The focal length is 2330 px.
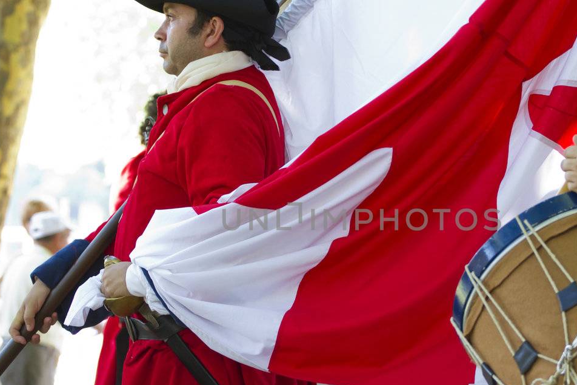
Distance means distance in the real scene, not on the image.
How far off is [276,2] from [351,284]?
127 cm

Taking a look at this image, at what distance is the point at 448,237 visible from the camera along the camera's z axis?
256 inches

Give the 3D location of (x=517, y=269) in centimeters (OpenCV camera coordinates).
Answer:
(47, 16, 479)

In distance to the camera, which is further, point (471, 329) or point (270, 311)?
point (270, 311)

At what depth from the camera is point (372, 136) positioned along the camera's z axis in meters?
6.49

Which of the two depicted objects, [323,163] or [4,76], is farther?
[4,76]

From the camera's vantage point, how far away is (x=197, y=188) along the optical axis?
660 centimetres

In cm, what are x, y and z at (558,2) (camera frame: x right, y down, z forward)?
(75, -53, 647)

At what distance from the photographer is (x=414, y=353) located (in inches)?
253

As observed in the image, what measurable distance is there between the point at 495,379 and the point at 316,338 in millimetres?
1554

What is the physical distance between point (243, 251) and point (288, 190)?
0.70ft

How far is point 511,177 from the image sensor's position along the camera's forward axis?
21.5 ft

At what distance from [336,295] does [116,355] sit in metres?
1.28

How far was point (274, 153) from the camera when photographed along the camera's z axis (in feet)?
23.3

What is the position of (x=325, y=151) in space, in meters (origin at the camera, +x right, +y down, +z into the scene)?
(0.10, -0.11, 6.50)

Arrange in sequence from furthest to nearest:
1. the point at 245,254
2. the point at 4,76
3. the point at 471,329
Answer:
the point at 4,76 → the point at 245,254 → the point at 471,329

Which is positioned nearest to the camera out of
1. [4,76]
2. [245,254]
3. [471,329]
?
[471,329]

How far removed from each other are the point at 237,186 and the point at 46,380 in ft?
31.6

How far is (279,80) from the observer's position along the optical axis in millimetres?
7602

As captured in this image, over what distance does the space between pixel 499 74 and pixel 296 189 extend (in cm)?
66

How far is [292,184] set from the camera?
643cm

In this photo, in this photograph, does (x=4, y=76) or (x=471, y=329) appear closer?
(x=471, y=329)

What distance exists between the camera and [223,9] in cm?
704
